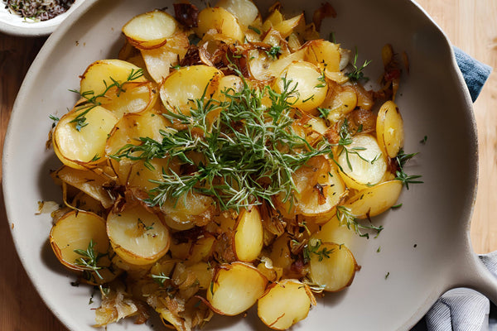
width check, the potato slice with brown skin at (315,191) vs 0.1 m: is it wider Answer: No
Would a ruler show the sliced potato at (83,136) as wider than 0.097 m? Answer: No
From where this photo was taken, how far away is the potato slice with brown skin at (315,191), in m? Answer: 0.441 m
